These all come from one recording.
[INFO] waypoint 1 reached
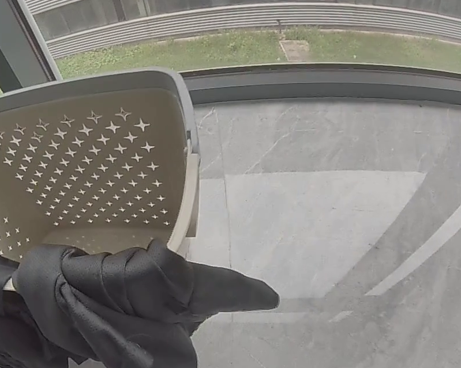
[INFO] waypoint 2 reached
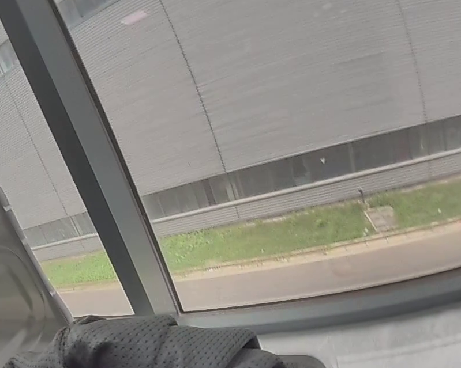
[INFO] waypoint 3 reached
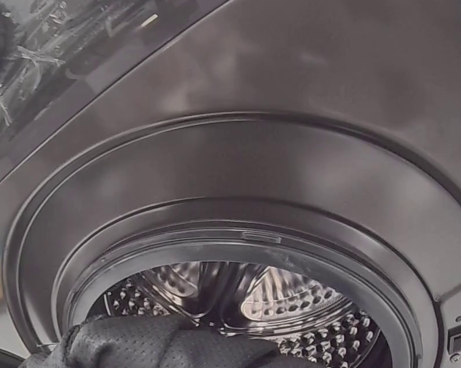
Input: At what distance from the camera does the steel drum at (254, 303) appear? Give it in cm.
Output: Around 57.1 cm.
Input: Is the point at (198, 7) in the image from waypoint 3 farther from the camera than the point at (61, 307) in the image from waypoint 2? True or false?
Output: False.
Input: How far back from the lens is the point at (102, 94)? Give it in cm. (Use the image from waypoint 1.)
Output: Around 34.5 cm.
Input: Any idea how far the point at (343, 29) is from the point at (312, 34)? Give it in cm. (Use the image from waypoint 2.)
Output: Around 7.3 cm.
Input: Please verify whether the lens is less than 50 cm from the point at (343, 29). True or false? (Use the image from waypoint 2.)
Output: False.
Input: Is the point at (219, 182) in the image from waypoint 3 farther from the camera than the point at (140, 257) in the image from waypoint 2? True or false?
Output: False.
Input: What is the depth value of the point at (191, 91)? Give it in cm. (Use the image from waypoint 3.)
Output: Around 14.9 cm.
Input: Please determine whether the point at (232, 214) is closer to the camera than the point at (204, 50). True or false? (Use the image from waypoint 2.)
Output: False.
